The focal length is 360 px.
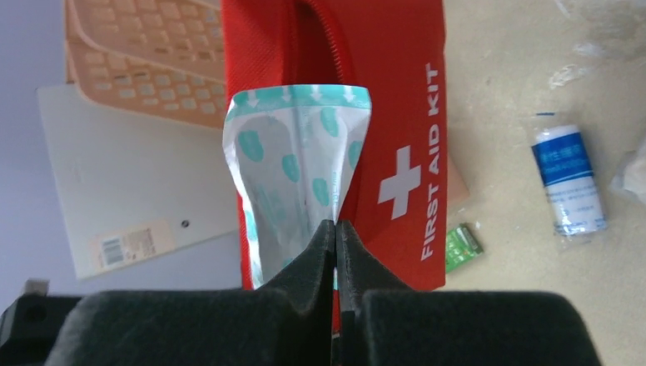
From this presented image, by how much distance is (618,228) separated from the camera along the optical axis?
0.851 feet

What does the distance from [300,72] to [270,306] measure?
12.0 centimetres

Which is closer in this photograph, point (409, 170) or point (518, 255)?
point (409, 170)

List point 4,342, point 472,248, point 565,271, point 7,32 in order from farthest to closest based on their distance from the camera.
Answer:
1. point 7,32
2. point 472,248
3. point 565,271
4. point 4,342

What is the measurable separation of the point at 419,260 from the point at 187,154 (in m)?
0.337

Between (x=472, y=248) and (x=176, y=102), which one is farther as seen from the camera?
(x=176, y=102)

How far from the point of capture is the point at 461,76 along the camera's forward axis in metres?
0.339

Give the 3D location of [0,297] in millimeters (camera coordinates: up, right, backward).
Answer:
(-168, -473, -546)

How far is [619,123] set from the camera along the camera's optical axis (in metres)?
0.250

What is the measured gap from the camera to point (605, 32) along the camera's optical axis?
0.817 feet

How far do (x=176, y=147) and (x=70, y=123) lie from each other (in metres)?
0.116

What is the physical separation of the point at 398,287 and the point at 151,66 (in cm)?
43.7

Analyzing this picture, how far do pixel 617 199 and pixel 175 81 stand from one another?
0.451 metres

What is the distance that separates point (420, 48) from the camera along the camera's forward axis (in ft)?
0.548

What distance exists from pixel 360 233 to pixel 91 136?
39.2 centimetres

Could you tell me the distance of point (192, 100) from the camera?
17.14 inches

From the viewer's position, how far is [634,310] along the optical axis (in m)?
0.259

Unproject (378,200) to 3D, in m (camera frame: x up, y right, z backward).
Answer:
(-0.008, 0.026, -0.170)

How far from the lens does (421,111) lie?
0.174 m

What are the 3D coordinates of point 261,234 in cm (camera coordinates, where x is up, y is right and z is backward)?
(-2.1, -2.4, -14.5)

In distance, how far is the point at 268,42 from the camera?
0.137 m

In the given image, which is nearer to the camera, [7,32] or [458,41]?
[458,41]

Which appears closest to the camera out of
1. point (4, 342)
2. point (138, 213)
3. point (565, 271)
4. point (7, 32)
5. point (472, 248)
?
point (4, 342)
